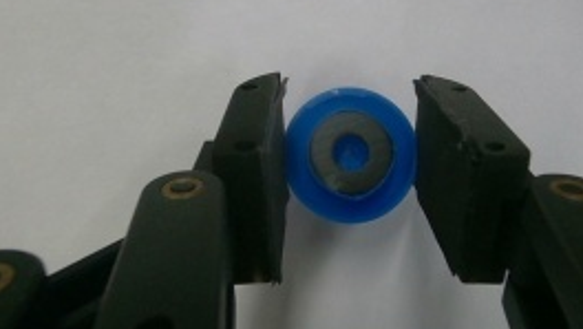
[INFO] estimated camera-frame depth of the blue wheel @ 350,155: 100 millimeters
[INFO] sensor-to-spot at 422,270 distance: 122 millimeters
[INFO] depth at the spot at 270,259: 89 millimeters
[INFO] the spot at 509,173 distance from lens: 78 millimeters
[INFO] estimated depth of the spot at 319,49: 131 millimeters
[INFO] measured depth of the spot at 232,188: 84 millimeters
